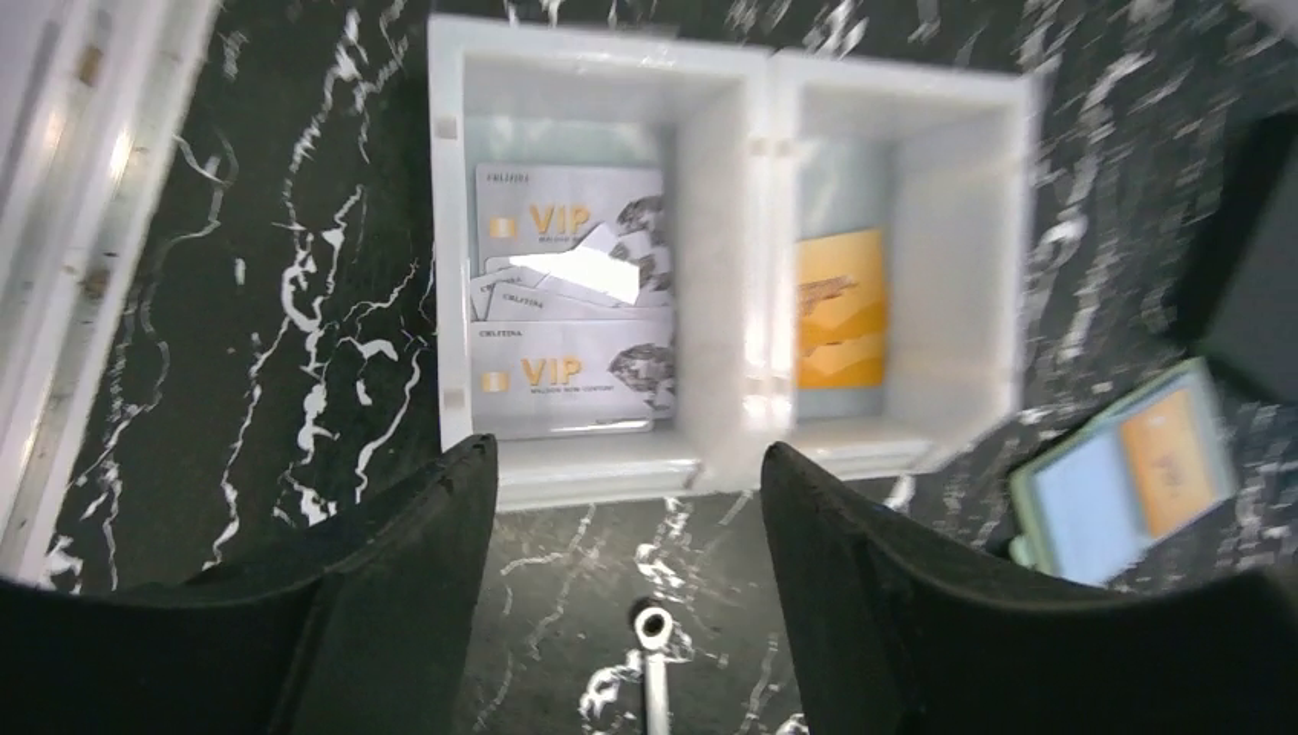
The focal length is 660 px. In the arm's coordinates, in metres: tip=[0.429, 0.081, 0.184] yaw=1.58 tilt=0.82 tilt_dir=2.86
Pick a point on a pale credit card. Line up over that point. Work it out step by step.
Pale credit card: at (570, 375)
Spot straight below the gripper: (530, 380)
Gap right in the image ≈ 0.019 m
Gap up in the image ≈ 0.002 m
Image right, in the arm's axes = (cos(yaw), sin(yaw)) = (cos(1.58), sin(1.58)) = (-0.009, 1.000)
Image up, in the arm's axes = (-sin(yaw), cos(yaw)) = (-1.000, -0.009)
Move = gap right · image right + gap up · image up = 0.019 · (-0.009, 1.000) + 0.002 · (-1.000, -0.009) = (-0.002, 0.019) m
New position = tip + move = (0.429, 0.081) + (-0.002, 0.019) = (0.427, 0.100) m
Length of the move = √((-0.002)² + 0.019²) = 0.019 m
Lined up before moving (within 0.02 m)? 0.019 < 0.02, so yes
